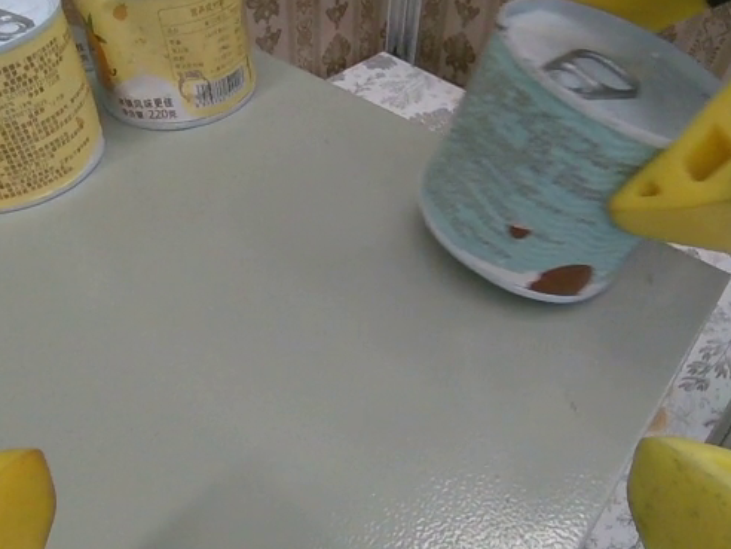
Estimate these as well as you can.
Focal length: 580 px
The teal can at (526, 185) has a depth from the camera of 16 centimeters.
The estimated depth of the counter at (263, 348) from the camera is 18 centimeters.
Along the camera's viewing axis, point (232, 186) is 23 centimeters out.
